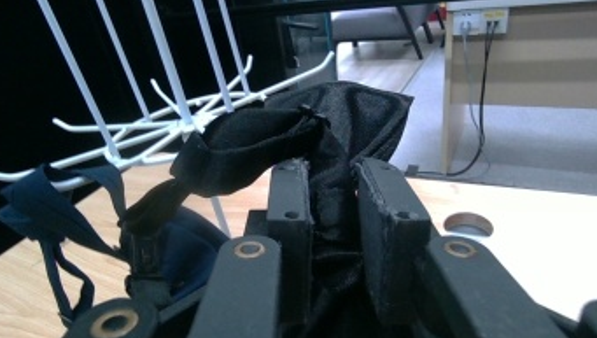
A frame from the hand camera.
Behind the point at x=303, y=228, at a greater camera distance, sits the point at x=349, y=100, by five centimetres.
The point at x=102, y=72 and the point at x=541, y=200 differ in depth, and the closer of them is the point at x=541, y=200.
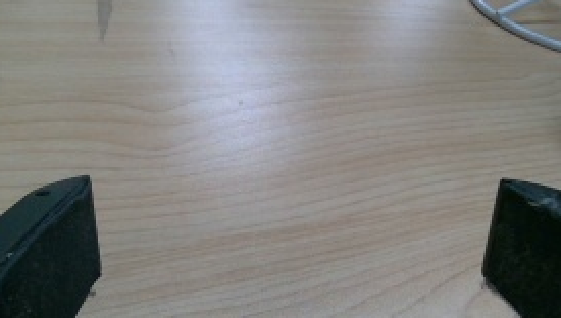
Behind the point at x=376, y=263, at a greater camera distance, sits the point at x=235, y=80, by seven centimetres.
The point at x=182, y=253 and the point at x=313, y=200 differ in depth, and the closer of them is the point at x=182, y=253.
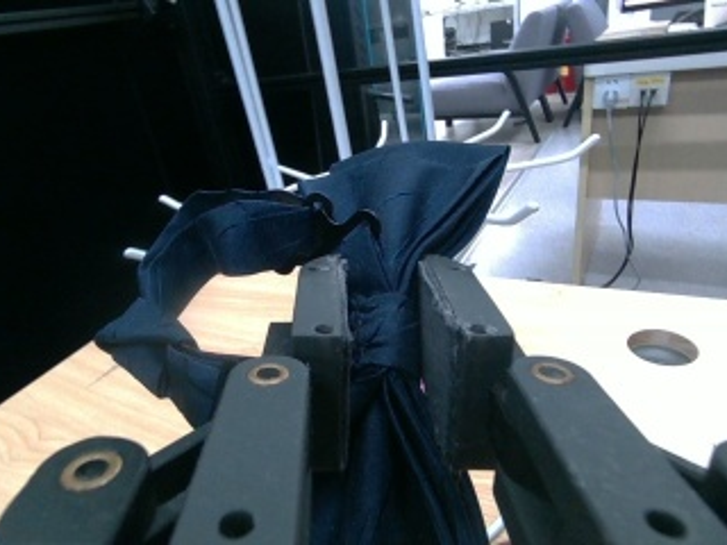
Behind the point at x=653, y=305, at a greater camera distance, sits the point at x=525, y=262, by one hundred thirty-eight centimetres.
The point at x=119, y=37 and the point at x=716, y=378 differ in depth, and the closer of them is the point at x=716, y=378.
